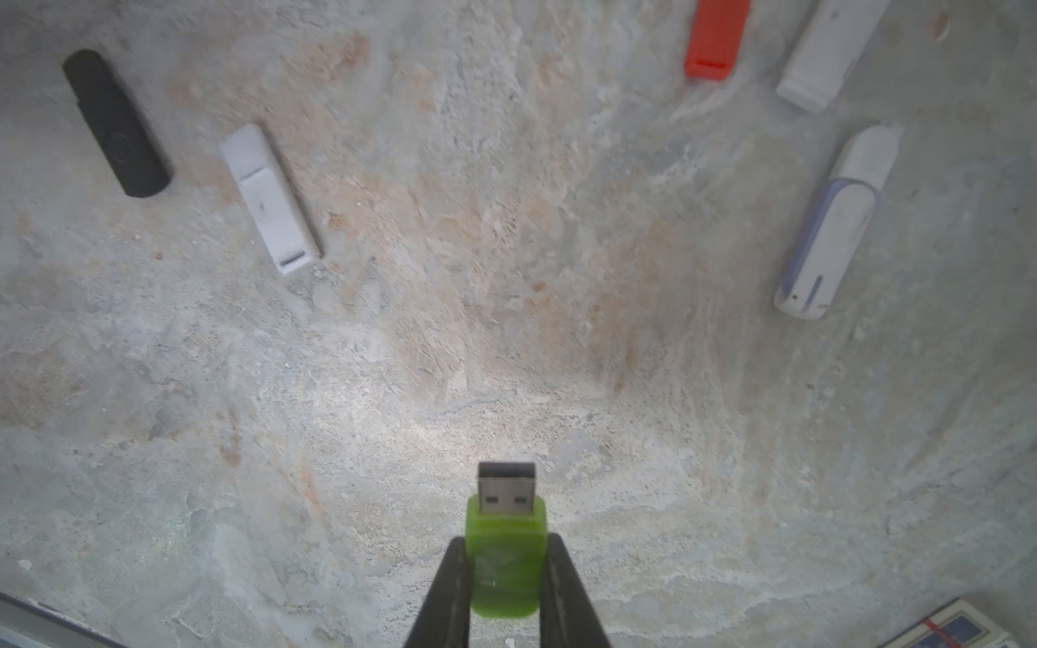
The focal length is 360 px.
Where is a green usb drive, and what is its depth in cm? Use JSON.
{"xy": [505, 522], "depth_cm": 8.9}
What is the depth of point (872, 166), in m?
0.138
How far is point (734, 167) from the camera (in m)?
0.147
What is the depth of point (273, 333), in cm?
17.4
